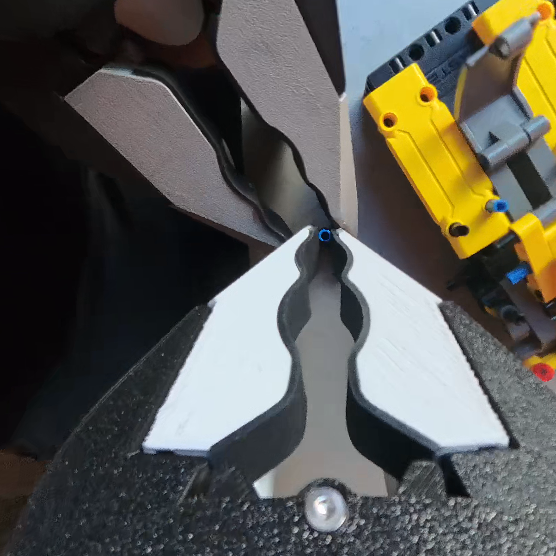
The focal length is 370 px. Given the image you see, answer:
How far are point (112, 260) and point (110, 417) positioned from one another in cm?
23.0

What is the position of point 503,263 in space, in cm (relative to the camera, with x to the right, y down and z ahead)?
(9.4, -0.6, 14.2)

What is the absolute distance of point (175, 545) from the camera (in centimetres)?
5.1

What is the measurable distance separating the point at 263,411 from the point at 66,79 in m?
0.100

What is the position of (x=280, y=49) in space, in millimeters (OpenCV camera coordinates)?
(2, -64, 104)

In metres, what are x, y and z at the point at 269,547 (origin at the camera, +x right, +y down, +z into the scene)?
(0.000, 0.034, 0.049)

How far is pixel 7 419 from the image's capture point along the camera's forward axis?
0.295 metres

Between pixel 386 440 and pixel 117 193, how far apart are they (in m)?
0.263

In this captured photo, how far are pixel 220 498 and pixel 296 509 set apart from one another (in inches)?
0.50

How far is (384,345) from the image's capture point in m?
0.082

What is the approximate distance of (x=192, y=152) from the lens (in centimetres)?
12.1

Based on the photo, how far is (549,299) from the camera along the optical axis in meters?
0.129

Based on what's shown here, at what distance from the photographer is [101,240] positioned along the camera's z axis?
281mm

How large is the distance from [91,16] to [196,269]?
217 millimetres

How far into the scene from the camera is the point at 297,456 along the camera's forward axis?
0.189 m

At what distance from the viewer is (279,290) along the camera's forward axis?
10.2cm

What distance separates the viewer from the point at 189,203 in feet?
0.432
